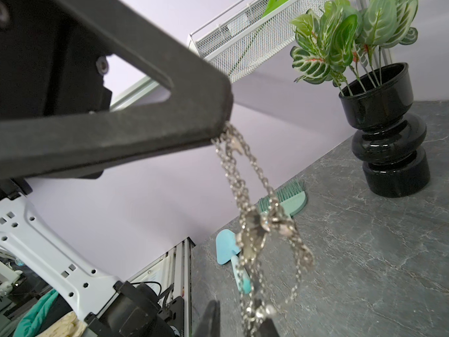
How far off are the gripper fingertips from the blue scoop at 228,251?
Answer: 40.2 cm away.
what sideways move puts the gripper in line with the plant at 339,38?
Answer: Looks like 14.0 cm to the right.
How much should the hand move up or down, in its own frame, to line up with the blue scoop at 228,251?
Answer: You'd move 24.6 cm down.
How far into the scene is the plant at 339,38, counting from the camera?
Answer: About 29.5 cm.
